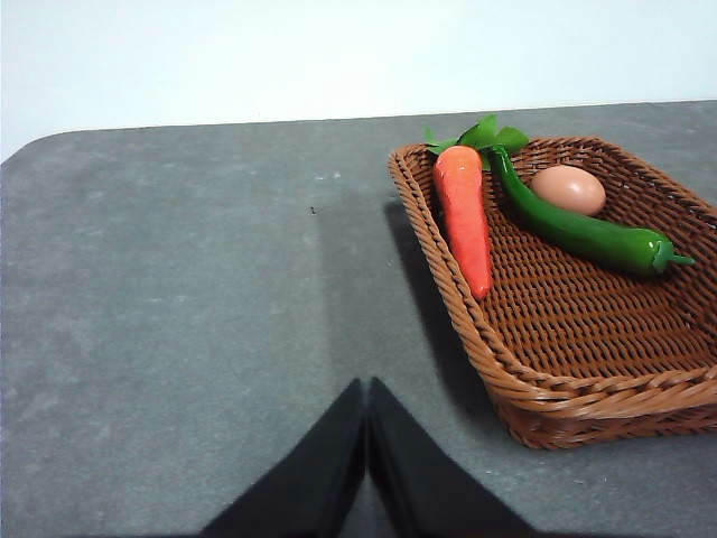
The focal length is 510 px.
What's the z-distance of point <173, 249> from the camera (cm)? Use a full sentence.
The distance from the camera to point <173, 249> is 42.3 cm.
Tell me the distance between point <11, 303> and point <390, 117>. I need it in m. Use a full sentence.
Point <11, 303> and point <390, 117> sit about 0.520 m from each other.
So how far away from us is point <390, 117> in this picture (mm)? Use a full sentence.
The camera is separated from point <390, 117> by 724 mm.
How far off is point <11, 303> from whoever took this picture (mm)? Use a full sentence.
Looking through the camera, point <11, 303> is about 363 mm away.
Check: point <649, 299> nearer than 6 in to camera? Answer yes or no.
no
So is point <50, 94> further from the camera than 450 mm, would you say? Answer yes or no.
yes
